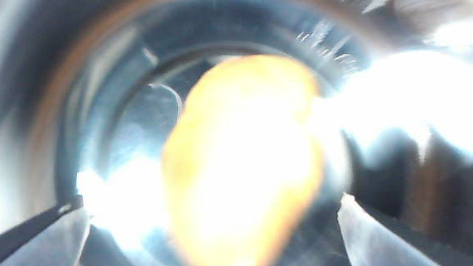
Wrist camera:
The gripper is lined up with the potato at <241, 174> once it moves 0.9cm right and 1.2cm up.
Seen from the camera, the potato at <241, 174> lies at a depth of 12.9cm.
